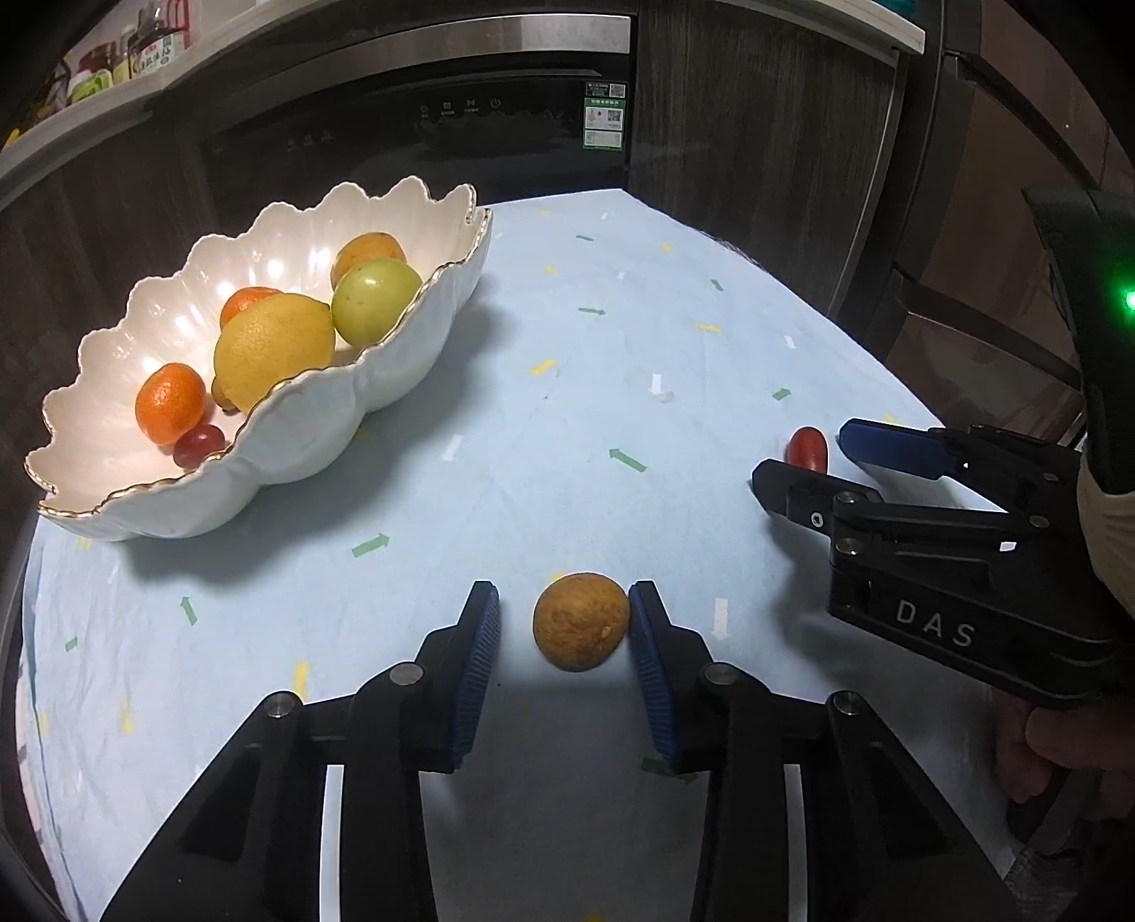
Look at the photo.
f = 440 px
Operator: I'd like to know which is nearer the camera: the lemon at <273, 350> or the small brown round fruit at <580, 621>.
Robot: the small brown round fruit
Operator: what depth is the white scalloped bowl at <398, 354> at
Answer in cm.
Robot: 13.2 centimeters or so.
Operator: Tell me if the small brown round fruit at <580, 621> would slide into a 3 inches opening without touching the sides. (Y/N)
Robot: Y
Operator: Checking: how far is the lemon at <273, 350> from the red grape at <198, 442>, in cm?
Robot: ~6.0 centimeters
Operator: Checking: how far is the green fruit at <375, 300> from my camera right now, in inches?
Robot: Depth: 6.8 inches.
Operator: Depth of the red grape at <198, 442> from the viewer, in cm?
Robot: About 14.7 centimeters from the camera.
